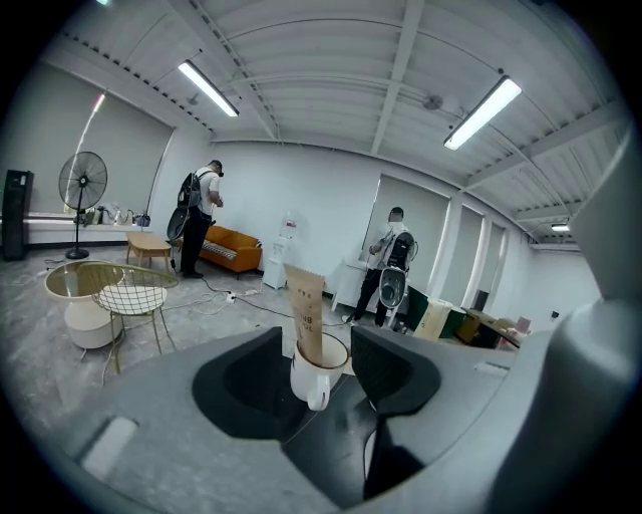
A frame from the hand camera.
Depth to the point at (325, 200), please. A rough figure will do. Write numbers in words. Nine feet.
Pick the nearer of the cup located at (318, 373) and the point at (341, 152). The cup located at (318, 373).
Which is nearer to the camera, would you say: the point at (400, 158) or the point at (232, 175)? The point at (400, 158).
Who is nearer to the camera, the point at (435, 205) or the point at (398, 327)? The point at (398, 327).
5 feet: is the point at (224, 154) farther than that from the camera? Yes.
